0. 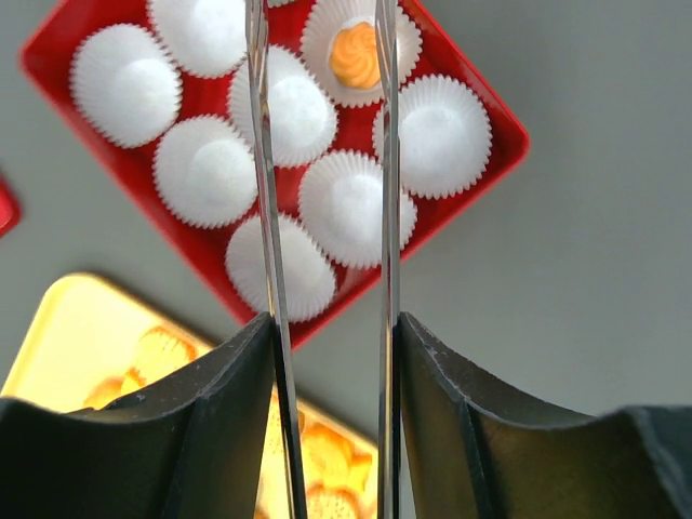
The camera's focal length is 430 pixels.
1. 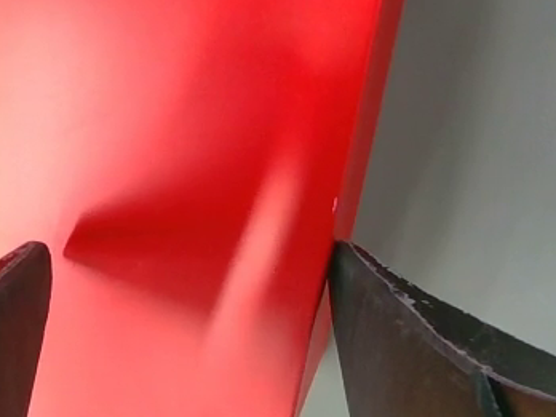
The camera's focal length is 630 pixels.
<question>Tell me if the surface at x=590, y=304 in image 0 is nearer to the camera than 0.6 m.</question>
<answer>yes</answer>
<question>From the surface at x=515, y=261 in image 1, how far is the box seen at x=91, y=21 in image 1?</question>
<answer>About 0.135 m.</answer>
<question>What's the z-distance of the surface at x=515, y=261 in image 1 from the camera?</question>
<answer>Around 0.190 m.</answer>
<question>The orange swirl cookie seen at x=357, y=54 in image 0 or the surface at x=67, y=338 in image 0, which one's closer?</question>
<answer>The orange swirl cookie seen at x=357, y=54 in image 0 is in front.</answer>
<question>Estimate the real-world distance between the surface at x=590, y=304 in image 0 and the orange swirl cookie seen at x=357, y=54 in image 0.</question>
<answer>roughly 0.230 m</answer>
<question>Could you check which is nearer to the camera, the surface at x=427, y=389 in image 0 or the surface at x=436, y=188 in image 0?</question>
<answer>The surface at x=427, y=389 in image 0 is the nearer one.</answer>
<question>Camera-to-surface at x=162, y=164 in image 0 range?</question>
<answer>It's roughly 0.282 m from the lens.</answer>
